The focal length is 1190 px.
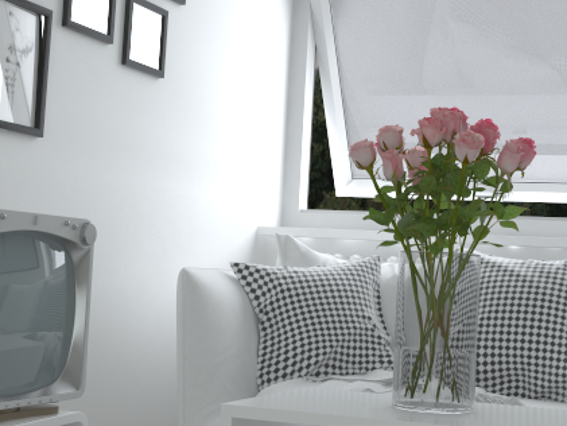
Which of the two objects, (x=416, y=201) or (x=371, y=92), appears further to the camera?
(x=371, y=92)

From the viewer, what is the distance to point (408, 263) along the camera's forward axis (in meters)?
2.33

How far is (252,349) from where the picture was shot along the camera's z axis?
3.25 metres

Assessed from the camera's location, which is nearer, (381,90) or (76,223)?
(76,223)

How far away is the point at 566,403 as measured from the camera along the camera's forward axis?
3130 millimetres

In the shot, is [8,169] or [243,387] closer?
[8,169]

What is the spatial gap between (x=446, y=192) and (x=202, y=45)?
1.60 m

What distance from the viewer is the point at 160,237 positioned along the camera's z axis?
3460 millimetres

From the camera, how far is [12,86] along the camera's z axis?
275cm

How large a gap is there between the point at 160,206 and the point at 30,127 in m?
0.71

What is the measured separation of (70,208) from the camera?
119 inches

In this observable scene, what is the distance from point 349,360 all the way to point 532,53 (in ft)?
4.74

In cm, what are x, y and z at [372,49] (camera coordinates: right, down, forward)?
(33, -60, 435)

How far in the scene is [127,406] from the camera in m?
3.31

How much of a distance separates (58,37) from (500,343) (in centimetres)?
144

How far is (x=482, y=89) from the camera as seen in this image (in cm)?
427

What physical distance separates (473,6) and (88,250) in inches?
87.1

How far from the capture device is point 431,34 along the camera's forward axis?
167 inches

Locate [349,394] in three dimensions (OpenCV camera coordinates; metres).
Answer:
(0.14, 0.39, 2.56)

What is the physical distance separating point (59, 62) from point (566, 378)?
155cm

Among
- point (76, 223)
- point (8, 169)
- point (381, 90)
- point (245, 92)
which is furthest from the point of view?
point (381, 90)

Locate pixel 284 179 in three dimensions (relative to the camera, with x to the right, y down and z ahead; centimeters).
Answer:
(1, -12, 431)

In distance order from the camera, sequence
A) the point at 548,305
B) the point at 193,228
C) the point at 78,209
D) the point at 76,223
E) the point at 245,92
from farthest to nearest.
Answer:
the point at 245,92
the point at 193,228
the point at 548,305
the point at 78,209
the point at 76,223
